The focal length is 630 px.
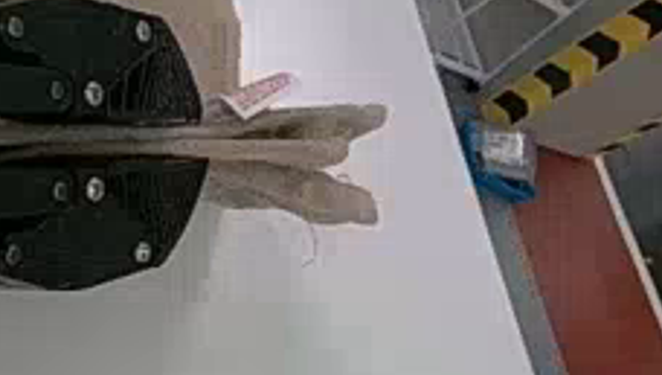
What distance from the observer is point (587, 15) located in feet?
6.376

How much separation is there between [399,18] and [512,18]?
1.779m

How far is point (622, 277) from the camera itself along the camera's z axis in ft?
8.430

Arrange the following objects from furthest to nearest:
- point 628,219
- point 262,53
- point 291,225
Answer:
point 628,219
point 262,53
point 291,225

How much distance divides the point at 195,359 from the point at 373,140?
194 millimetres

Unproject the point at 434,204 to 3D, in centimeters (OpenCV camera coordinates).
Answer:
(7.2, 1.2, 43.4)

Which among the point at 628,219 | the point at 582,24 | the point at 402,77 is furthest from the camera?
the point at 628,219

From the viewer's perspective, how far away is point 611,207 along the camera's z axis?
9.231 ft

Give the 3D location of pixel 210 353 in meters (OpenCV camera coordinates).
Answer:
(-0.050, 0.070, 0.285)

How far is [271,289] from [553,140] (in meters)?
2.371

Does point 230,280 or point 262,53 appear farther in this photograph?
point 262,53

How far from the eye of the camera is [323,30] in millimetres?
441

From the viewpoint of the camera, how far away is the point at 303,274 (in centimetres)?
33.5

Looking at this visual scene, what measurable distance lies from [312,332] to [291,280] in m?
0.028

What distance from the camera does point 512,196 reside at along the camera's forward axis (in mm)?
2108

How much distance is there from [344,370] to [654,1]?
188.6cm

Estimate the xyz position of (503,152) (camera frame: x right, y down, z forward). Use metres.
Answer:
(0.568, -0.114, 2.015)

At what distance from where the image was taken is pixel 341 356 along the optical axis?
32.8cm

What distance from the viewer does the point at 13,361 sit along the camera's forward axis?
238mm

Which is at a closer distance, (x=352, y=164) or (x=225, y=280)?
(x=225, y=280)

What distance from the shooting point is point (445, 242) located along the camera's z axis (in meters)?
0.423

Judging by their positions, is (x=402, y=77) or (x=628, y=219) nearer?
(x=402, y=77)

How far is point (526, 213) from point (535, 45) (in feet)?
2.018
